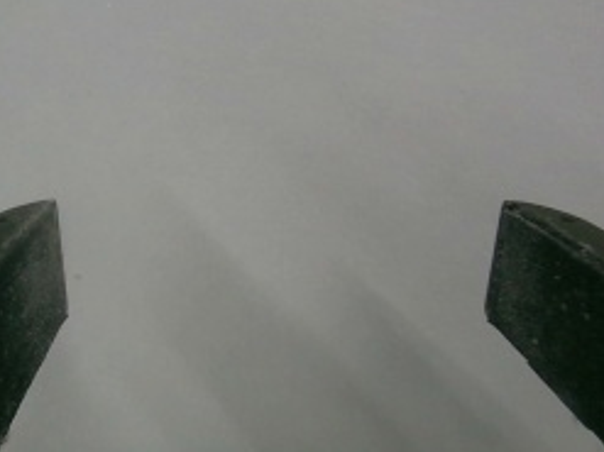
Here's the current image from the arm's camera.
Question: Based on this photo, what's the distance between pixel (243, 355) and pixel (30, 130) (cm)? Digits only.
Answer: 9.6

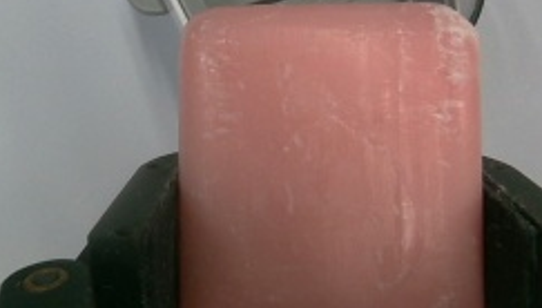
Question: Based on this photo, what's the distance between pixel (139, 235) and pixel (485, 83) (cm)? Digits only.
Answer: 15.6

